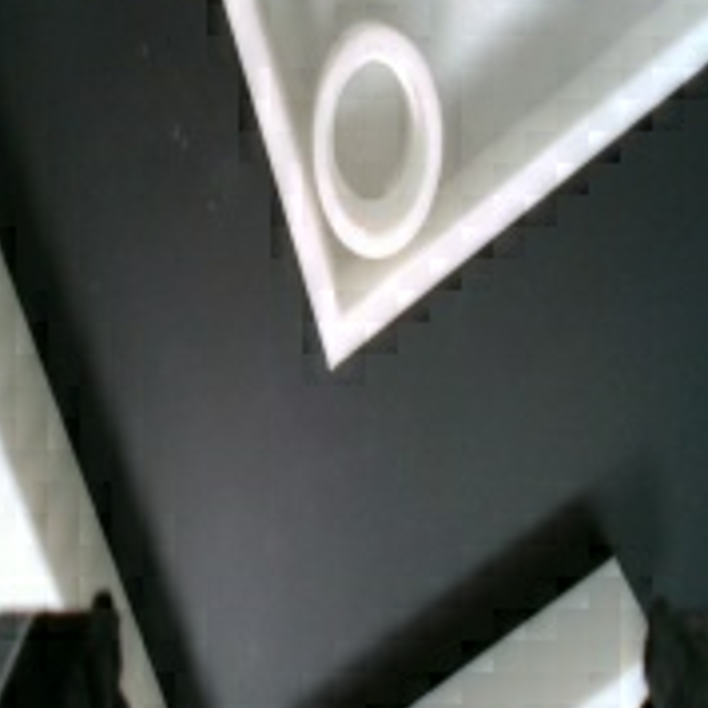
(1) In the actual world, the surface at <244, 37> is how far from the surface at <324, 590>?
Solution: 10.7 centimetres
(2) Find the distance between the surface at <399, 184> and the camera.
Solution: 17.1 centimetres
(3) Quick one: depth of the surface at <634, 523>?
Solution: 21.2 centimetres
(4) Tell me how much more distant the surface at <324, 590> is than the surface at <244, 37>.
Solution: 6.1 centimetres
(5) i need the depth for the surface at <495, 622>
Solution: 21.5 centimetres
